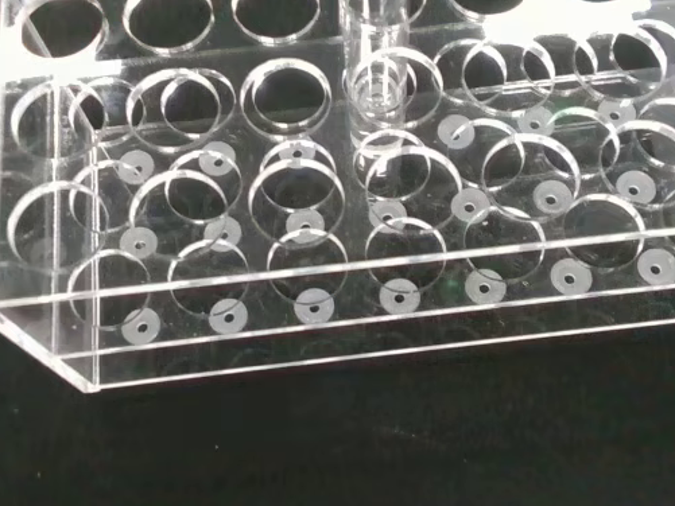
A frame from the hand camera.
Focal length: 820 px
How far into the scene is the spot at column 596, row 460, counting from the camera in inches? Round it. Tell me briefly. Estimated at 8 inches.
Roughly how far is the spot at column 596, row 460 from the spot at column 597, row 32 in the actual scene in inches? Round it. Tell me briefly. It's about 4 inches.
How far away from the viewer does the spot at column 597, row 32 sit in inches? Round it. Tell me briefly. The camera is 7 inches from the spot at column 597, row 32.
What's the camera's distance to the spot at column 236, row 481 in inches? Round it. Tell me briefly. Roughly 8 inches.
